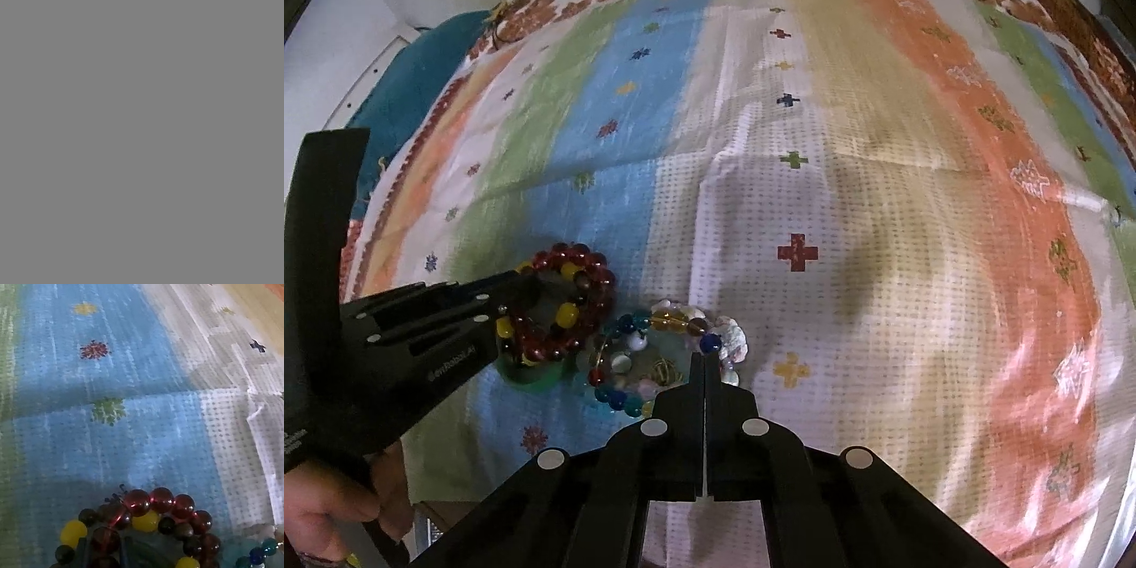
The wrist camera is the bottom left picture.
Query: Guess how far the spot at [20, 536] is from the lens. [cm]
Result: 12.1 centimetres
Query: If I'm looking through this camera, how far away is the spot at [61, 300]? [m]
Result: 0.218 metres
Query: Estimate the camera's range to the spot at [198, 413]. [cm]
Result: 17.1 centimetres
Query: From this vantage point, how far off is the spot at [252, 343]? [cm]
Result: 22.4 centimetres
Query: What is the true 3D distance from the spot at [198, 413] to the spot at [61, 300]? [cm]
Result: 15.5 centimetres
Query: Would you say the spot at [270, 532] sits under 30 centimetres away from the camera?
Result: Yes
